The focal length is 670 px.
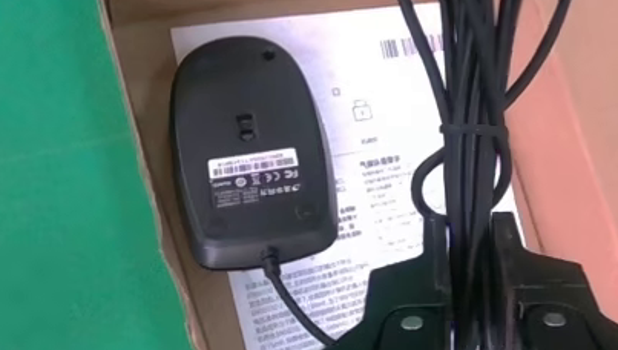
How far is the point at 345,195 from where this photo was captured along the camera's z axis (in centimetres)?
31.7

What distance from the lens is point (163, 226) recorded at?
289 millimetres

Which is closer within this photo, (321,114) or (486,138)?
(486,138)

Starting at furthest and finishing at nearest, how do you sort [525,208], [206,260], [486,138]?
[525,208], [206,260], [486,138]

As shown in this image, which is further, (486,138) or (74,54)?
(74,54)

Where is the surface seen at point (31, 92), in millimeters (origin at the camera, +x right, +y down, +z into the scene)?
(-110, -32, 297)

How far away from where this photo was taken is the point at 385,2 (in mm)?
338

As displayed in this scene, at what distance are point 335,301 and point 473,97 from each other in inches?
7.49

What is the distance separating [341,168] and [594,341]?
0.725 feet

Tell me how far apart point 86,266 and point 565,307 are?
0.22 metres

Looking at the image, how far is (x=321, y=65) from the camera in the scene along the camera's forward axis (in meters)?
0.32

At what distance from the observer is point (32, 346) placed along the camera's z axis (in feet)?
0.92

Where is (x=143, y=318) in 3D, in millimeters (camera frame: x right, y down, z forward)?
(-67, 60, 290)

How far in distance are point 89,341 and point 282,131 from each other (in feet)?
0.38

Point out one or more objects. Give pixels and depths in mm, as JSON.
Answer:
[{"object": "printed sheet", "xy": [388, 184], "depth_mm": 323}]

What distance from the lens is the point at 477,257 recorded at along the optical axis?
0.450ft

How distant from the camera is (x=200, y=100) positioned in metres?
0.28

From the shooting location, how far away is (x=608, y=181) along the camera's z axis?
0.944ft
